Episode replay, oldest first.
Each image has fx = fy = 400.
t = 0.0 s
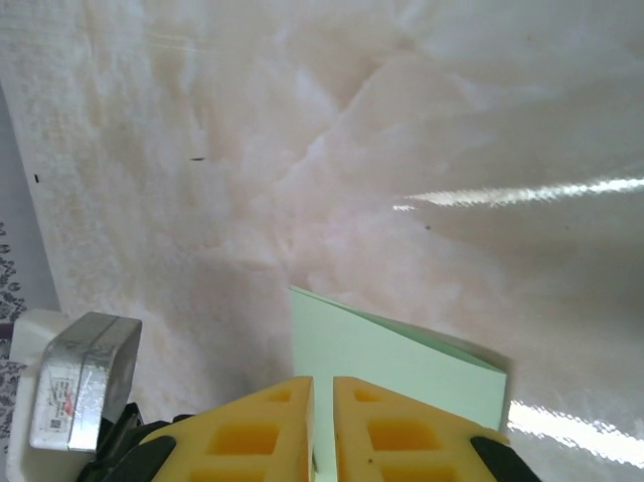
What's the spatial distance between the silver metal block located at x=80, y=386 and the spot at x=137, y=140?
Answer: about 6.4 in
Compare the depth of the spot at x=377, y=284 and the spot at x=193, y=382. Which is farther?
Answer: the spot at x=193, y=382
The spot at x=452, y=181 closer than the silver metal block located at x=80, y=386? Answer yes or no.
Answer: yes
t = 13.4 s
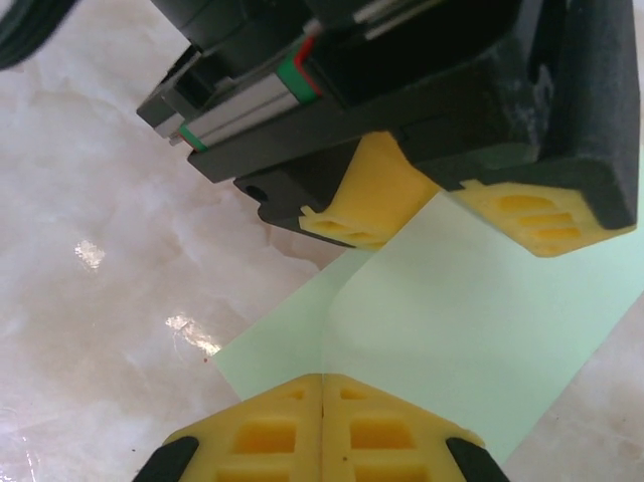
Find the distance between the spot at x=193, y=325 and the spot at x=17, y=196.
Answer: about 3.3 in
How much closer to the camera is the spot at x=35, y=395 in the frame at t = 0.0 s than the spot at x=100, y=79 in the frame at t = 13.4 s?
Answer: 1.6 in
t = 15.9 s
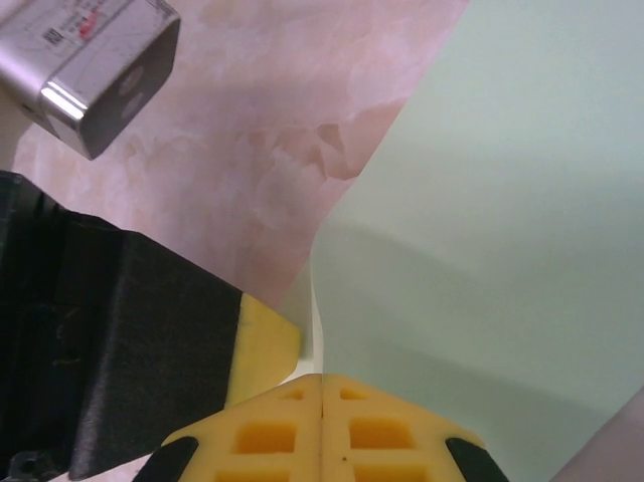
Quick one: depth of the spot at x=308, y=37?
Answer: about 6.1 in
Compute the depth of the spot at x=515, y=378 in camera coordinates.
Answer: about 4.1 in
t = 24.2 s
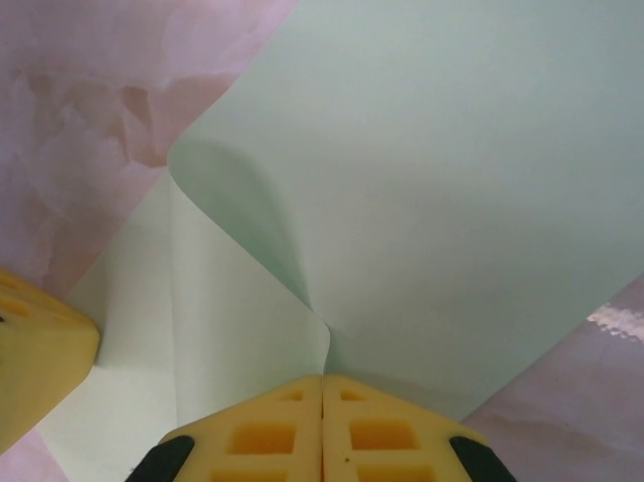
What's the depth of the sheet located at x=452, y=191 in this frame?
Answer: about 3.4 in
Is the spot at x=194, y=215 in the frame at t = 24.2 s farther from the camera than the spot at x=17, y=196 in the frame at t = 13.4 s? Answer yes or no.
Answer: no
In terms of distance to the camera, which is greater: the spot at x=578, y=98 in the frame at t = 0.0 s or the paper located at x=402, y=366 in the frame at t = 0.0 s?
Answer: the paper located at x=402, y=366 in the frame at t = 0.0 s
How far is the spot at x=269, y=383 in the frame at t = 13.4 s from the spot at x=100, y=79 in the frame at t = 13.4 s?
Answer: about 5.8 in
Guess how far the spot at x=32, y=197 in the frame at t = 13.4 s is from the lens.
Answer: about 5.9 in
